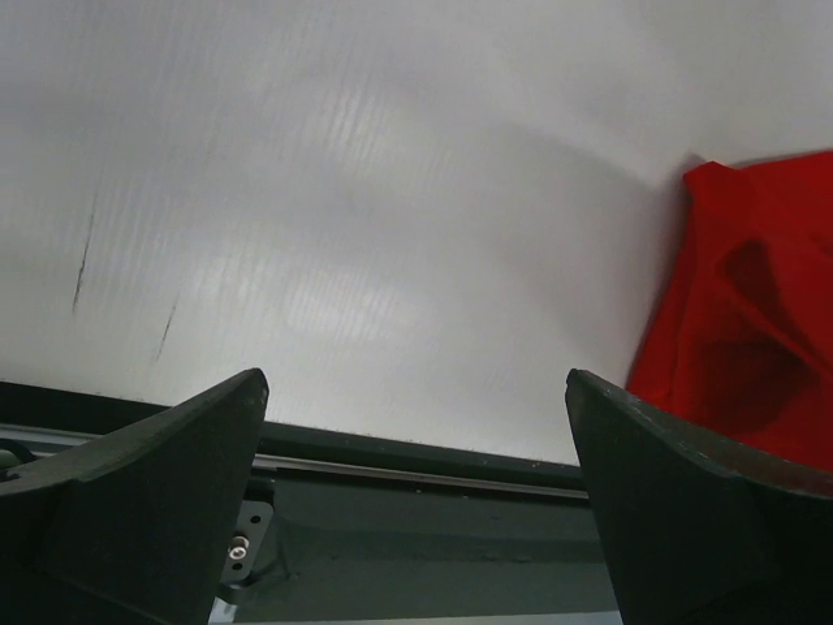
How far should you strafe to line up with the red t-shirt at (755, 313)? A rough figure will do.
right: 20 cm
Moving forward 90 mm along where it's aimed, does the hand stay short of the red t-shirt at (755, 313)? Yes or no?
yes
